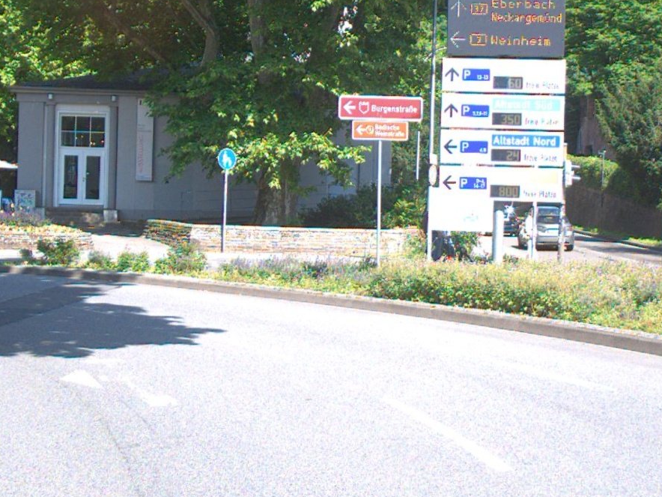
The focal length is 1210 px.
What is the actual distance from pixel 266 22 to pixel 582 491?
34212 mm

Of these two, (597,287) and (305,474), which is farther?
(597,287)

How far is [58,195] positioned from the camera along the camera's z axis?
48.1m

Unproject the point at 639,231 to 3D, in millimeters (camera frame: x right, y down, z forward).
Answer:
(14853, -793, 58440)

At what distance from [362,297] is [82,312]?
4533 millimetres

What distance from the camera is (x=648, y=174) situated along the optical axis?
184ft

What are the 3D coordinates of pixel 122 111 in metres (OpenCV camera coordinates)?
(-8.28, -5.18, 47.78)

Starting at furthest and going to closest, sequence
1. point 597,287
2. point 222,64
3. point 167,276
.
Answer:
point 222,64, point 167,276, point 597,287

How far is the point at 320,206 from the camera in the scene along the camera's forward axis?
4498cm

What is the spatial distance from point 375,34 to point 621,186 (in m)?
25.5

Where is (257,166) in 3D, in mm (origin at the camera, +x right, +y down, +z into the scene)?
(-2509, -2673, 41496)

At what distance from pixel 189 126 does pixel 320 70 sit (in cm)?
492

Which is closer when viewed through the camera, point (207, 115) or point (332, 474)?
point (332, 474)

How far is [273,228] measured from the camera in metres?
36.6

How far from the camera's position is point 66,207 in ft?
157

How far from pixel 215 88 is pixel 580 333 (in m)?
27.1

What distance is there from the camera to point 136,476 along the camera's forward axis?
287 inches

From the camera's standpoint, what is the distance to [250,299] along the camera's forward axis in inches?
828

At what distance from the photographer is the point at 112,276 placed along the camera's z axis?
25232 mm

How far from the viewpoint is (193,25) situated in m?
44.3

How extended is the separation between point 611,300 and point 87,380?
873cm

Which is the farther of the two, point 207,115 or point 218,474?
point 207,115

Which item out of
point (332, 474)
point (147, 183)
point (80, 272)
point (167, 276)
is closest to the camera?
point (332, 474)
